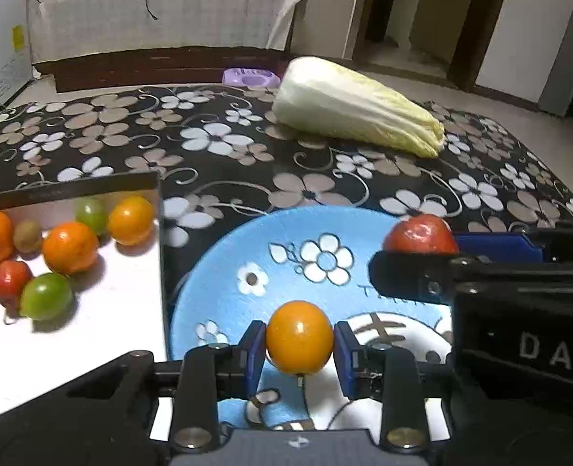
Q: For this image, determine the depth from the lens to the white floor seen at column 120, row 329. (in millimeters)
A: Approximately 200 millimetres
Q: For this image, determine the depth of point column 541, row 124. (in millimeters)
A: Approximately 2296 millimetres
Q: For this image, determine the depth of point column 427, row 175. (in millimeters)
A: Approximately 385 millimetres
